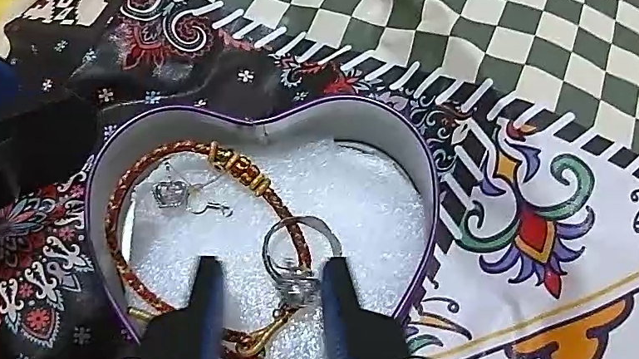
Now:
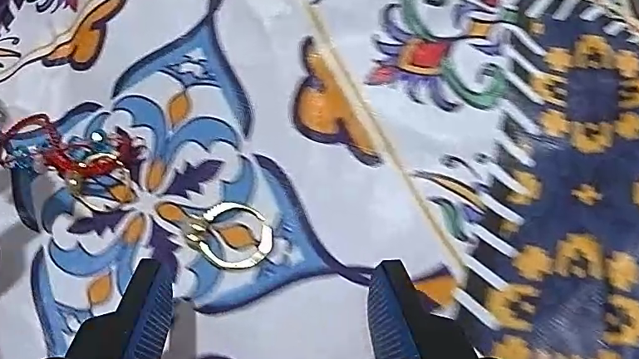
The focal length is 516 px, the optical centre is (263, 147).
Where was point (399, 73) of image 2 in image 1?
out of view
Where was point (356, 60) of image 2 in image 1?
out of view
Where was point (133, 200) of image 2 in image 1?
out of view
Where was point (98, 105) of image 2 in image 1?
out of view
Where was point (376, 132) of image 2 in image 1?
out of view
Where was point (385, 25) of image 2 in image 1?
out of view
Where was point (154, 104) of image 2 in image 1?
out of view
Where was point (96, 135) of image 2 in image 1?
out of view
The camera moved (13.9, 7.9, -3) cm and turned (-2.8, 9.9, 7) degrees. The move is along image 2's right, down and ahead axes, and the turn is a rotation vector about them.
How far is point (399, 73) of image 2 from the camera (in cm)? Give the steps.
In image 1: out of view, so can't triangulate
Depth by eye ≈ 15.0 cm
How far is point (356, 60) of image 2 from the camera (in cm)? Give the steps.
In image 1: out of view, so can't triangulate
Depth by eye ≈ 15.3 cm
